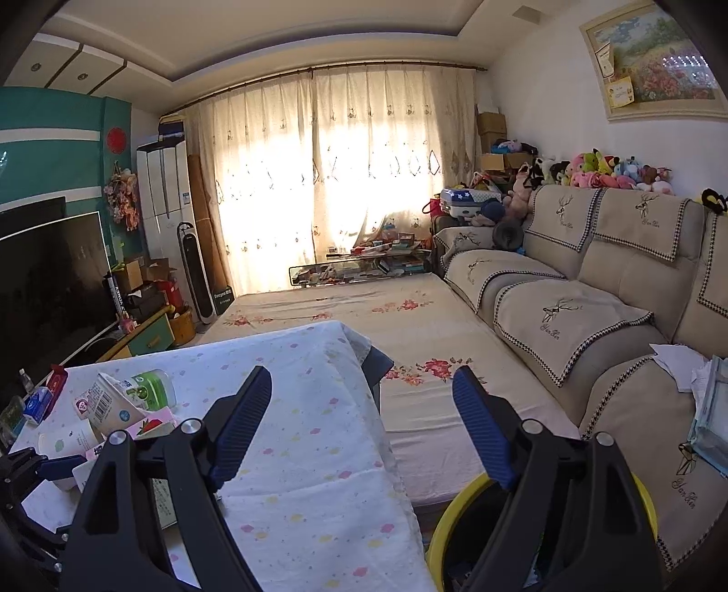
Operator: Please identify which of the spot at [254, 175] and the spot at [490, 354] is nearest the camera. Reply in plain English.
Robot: Depth-wise, of the spot at [254, 175] and the spot at [490, 354], the nearer is the spot at [490, 354].
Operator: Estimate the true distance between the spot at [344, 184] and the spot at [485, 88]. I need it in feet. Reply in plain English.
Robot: A straight line from the spot at [344, 184] to the spot at [485, 88] would be 6.3 feet long.
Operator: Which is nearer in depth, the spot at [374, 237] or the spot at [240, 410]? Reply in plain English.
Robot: Of the spot at [374, 237] and the spot at [240, 410], the one in front from the camera's view is the spot at [240, 410].
